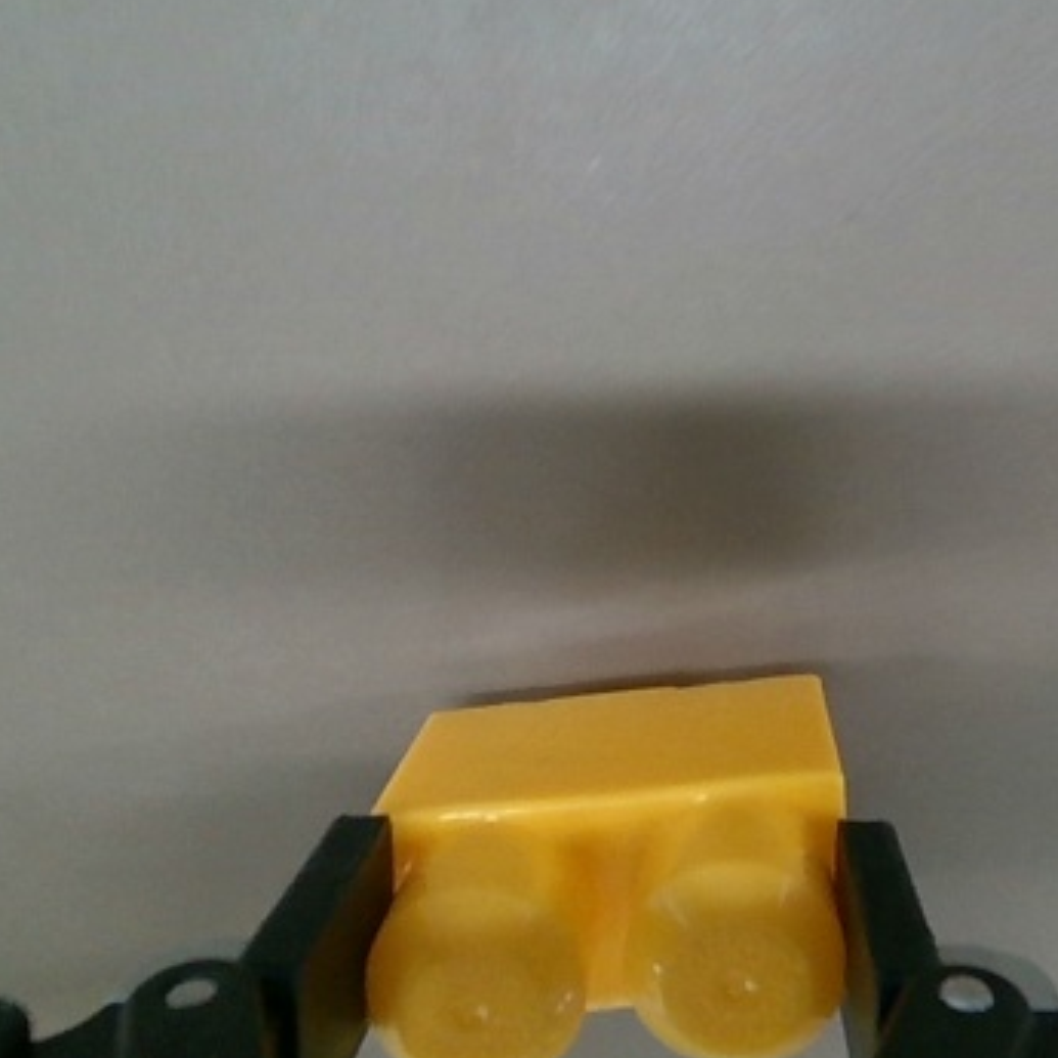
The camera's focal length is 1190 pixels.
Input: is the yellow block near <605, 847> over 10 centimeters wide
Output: no
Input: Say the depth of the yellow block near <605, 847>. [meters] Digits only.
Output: 0.153
